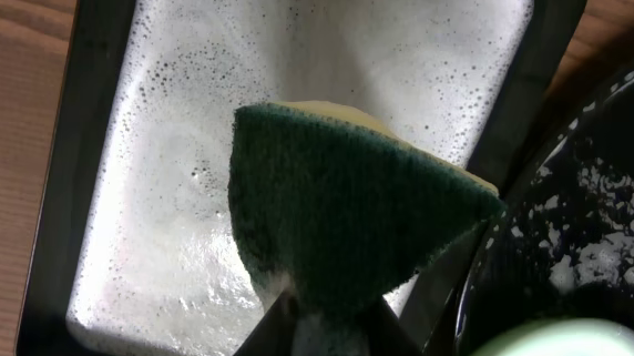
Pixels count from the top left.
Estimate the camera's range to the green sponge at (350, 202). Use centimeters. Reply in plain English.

The range from the camera to the green sponge at (350, 202) is 8.1cm.

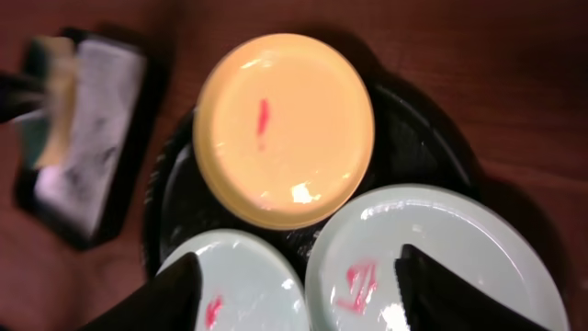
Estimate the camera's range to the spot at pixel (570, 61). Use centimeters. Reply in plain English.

The range from the camera to the spot at pixel (570, 61) is 22.9cm.

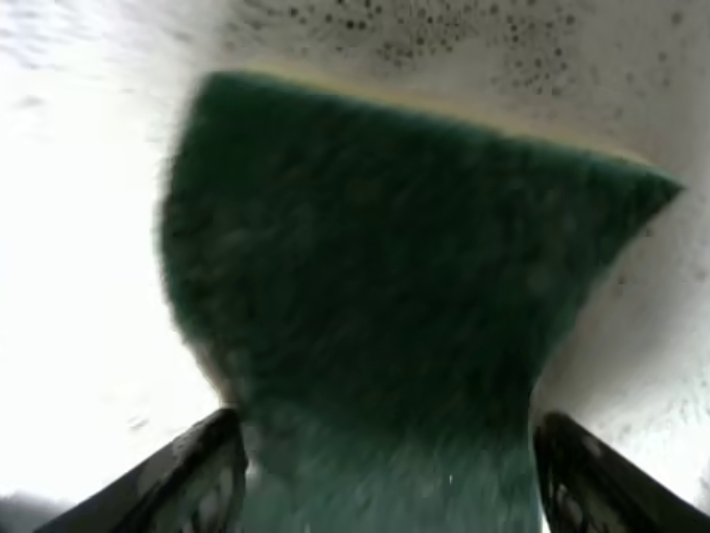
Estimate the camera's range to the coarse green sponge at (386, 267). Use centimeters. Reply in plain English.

The range from the camera to the coarse green sponge at (386, 267) is 8.5cm.

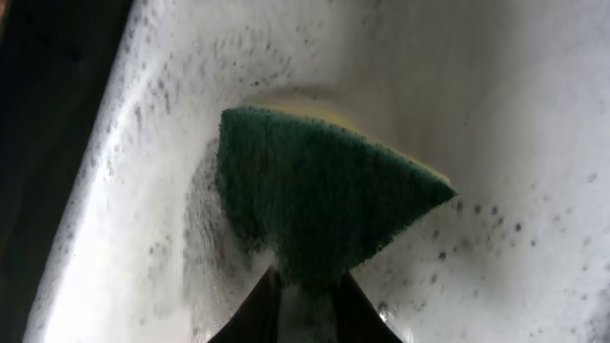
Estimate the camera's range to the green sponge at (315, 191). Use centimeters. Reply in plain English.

The range from the camera to the green sponge at (315, 191) is 8.2cm.

